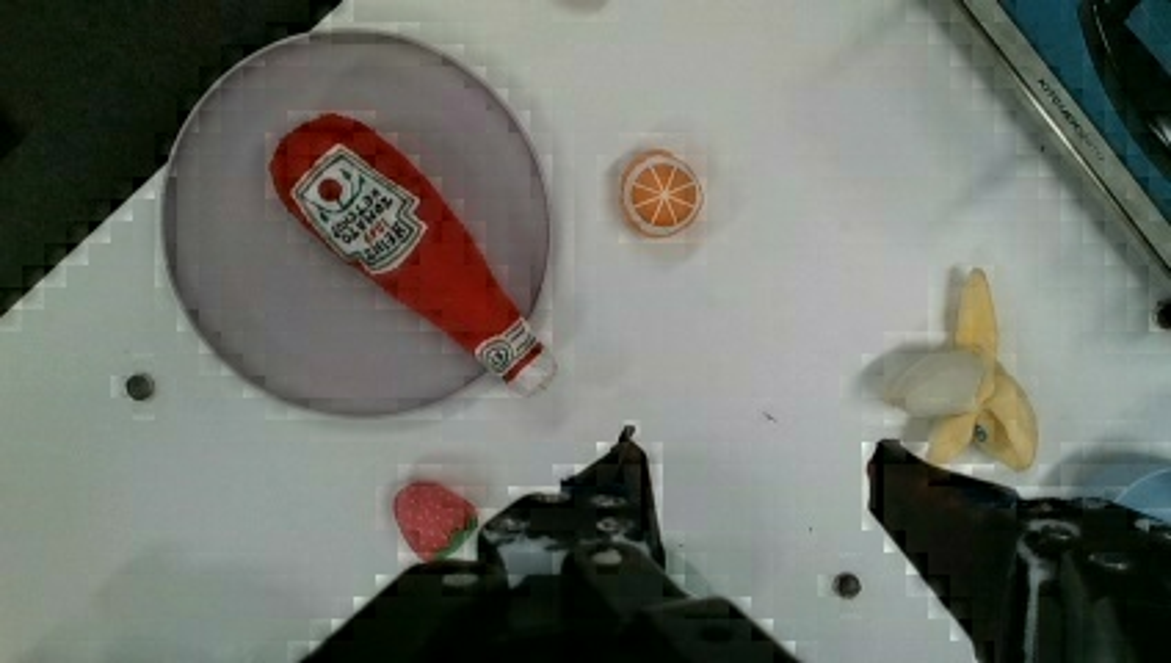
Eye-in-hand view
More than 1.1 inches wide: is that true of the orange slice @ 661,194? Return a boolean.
True
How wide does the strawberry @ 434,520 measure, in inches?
Close to 2.1 inches.
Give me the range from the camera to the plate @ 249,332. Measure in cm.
54.0 centimetres from the camera.
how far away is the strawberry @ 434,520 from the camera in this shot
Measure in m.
The depth is 0.543 metres.
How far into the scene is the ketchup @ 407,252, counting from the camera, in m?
It's 0.495 metres away.
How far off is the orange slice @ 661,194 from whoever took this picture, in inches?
The depth is 21.4 inches.
